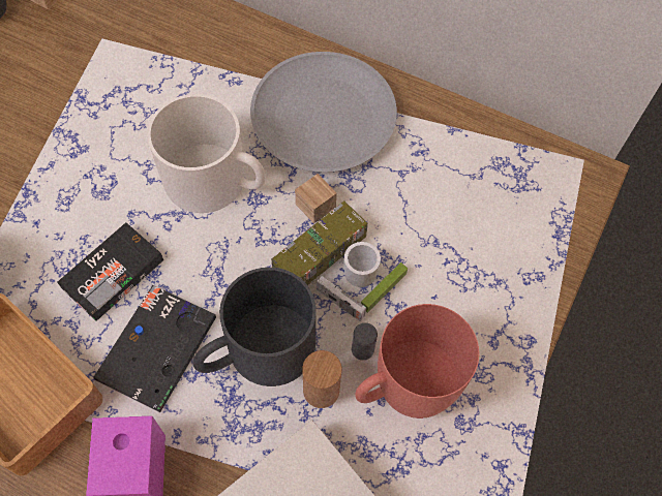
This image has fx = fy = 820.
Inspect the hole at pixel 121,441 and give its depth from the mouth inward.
0.8 centimetres
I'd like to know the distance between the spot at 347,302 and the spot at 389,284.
5.1 centimetres
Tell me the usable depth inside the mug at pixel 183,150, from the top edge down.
8.7 centimetres
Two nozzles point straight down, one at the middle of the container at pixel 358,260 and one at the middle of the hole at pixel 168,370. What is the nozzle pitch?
22.2 centimetres
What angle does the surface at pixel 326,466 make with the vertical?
90°
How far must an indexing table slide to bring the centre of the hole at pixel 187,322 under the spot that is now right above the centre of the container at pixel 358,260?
18.7 centimetres
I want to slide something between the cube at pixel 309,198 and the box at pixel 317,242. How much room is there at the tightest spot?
1.2 centimetres
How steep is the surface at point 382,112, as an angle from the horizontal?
29°
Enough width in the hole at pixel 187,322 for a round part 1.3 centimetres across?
Yes
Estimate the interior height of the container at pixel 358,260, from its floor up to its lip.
2.9 centimetres
